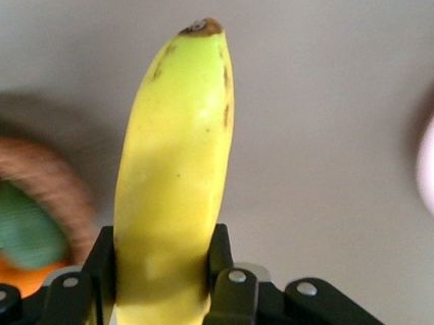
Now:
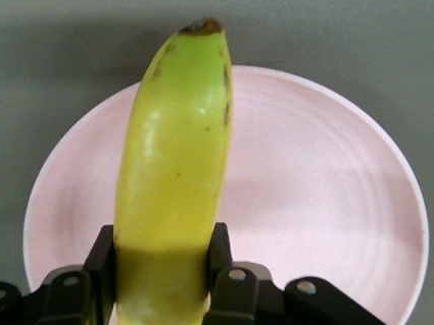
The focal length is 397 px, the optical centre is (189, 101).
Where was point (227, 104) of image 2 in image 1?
moved
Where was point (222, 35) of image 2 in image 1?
moved
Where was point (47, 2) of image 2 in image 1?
[412, 28]
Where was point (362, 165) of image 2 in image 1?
out of view
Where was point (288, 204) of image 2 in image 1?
out of view
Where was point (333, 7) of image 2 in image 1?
out of view
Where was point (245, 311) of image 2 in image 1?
on the gripper
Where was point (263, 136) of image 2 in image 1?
out of view
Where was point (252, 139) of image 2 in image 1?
out of view
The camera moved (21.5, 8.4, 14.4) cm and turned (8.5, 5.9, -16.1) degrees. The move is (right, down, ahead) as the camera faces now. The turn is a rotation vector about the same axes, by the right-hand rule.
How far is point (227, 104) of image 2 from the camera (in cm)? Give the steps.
Match in image 1: it moved, so can't triangulate
Estimated depth ≈ 12.6 cm
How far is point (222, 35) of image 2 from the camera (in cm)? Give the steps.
Match in image 1: it moved, so can't triangulate
Estimated depth ≈ 13.1 cm
